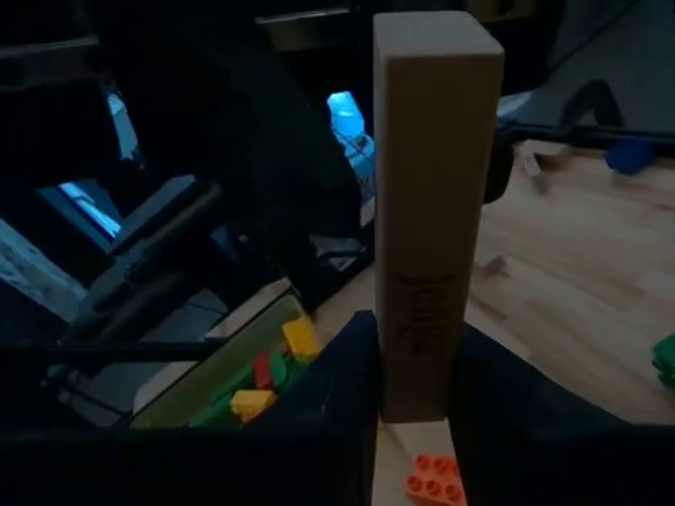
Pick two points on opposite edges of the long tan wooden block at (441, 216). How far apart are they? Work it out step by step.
Physical size ≈ 1.5 cm
Opposite edges: (377, 216), (478, 216)
Size in pixels = 478 - 377 = 101 px
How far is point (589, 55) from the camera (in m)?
2.792
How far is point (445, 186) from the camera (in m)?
0.064
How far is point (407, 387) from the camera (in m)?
0.088
